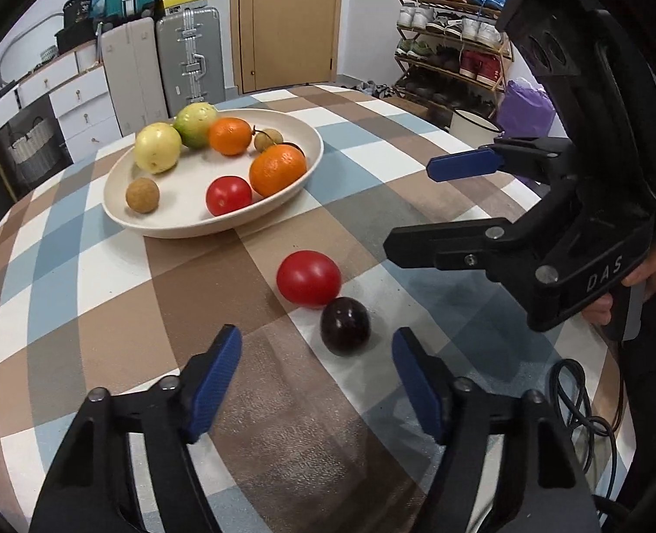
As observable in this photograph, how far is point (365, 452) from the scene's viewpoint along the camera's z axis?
4.71 inches

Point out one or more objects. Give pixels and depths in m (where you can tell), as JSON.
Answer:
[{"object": "cream plate", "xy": [306, 130], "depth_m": 0.276}, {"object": "loose dark plum", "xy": [345, 326], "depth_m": 0.144}, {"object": "loose red tomato", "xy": [309, 278], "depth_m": 0.155}, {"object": "cable", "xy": [584, 404]}, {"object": "shoe rack", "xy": [449, 52], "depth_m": 1.224}]

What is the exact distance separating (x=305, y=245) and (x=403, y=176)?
6.18 inches

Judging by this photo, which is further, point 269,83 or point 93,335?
point 269,83

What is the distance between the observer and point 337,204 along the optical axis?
9.53 inches

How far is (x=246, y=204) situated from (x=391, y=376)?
16.2cm

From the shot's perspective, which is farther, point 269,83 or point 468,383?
point 269,83

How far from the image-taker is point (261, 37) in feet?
5.35

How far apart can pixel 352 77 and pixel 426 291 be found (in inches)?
110.87

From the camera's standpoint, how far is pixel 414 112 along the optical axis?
1.45 metres

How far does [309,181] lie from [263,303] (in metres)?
0.14

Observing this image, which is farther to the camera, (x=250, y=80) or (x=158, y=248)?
(x=250, y=80)

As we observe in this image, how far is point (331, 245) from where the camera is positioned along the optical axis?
0.21 m

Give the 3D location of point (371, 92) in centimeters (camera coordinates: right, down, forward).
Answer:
(37.0, -139.2, 180.4)

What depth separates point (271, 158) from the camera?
8.00 inches

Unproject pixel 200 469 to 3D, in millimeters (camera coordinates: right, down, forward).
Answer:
(-67, 110, 100)

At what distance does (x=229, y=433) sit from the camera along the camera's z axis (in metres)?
0.12

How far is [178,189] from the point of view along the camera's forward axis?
23.5 centimetres
